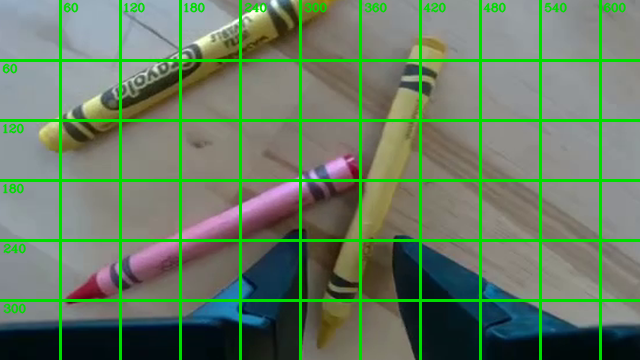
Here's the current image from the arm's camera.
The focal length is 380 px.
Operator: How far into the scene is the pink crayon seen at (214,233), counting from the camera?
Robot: 4.1 in
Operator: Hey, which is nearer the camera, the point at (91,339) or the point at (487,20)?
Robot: The point at (91,339)
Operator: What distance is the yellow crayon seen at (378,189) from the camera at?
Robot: 4.1 in
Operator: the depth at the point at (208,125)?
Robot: 4.1 in
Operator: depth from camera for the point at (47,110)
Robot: 4.0 in
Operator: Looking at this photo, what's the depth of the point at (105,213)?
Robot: 4.2 in
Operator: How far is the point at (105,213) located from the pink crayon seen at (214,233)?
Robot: 1.3 in
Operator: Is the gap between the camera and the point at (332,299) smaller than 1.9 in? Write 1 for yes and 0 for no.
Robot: 0
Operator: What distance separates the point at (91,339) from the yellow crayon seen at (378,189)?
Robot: 3.1 in
